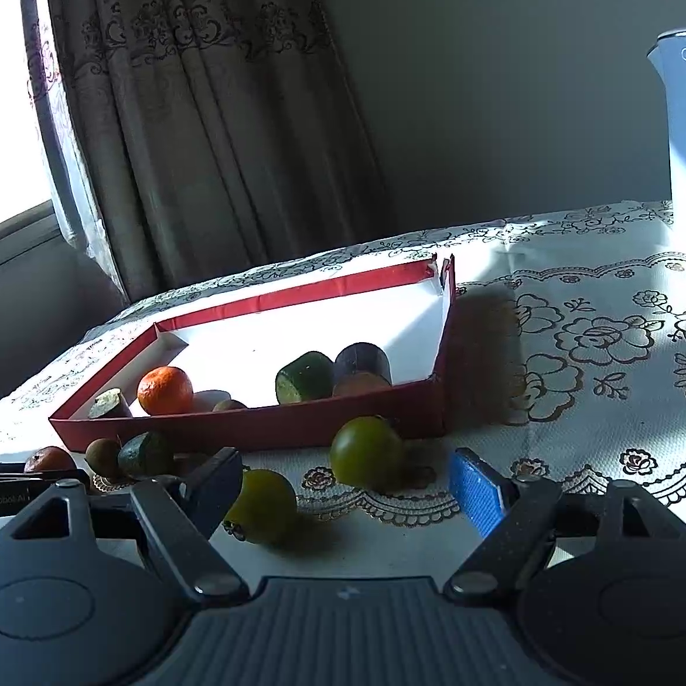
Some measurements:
If you're looking at the small brown round fruit at (50, 458) in the image and want to look at the green fruit at (365, 456) next, which way do you shift your gaze, right or left?
Answer: right
Which would survive longer if the image were gradually cropped from the left: the green fruit at (365, 456) or the small brown round fruit at (50, 458)?
Answer: the green fruit
